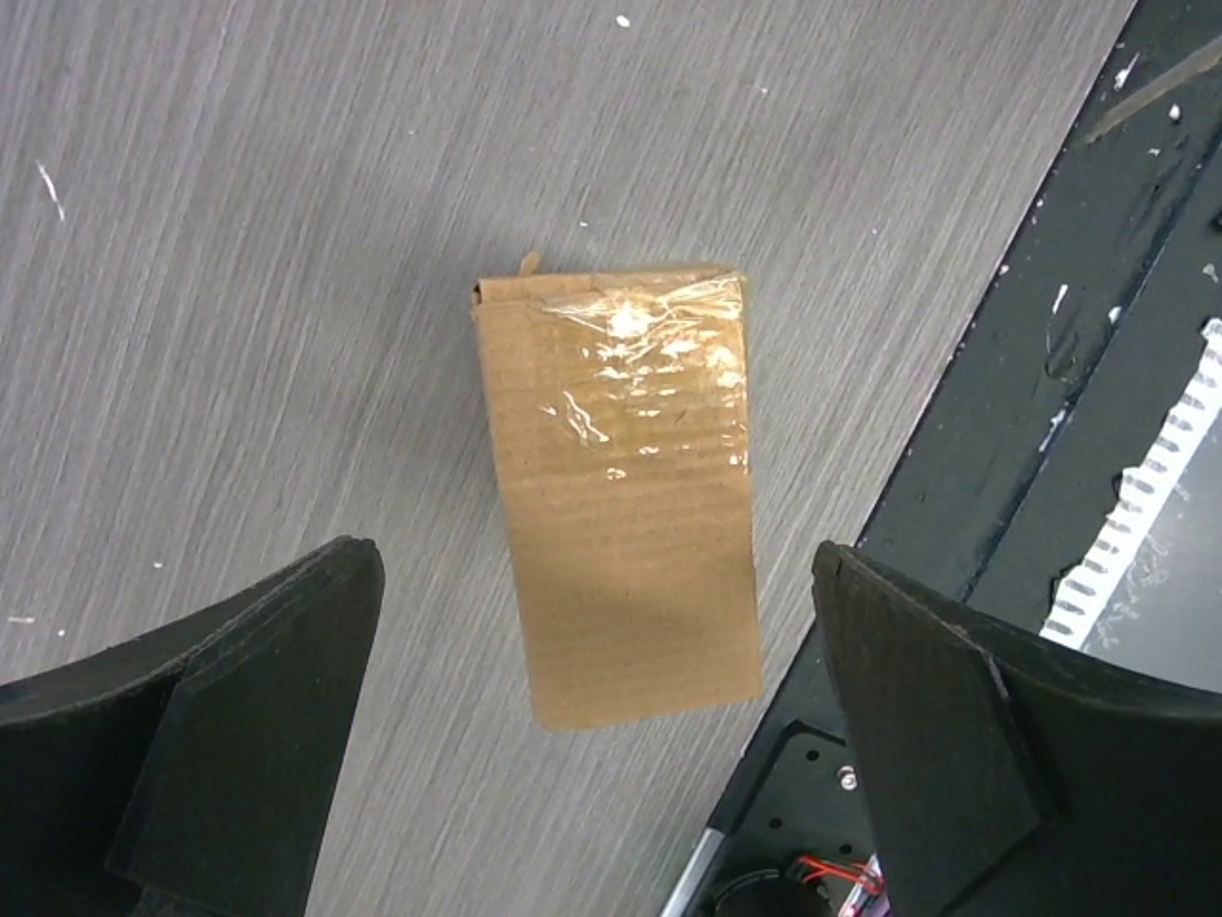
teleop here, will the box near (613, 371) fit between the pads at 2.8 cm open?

no

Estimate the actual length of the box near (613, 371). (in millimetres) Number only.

91

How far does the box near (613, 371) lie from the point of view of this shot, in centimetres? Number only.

14.3

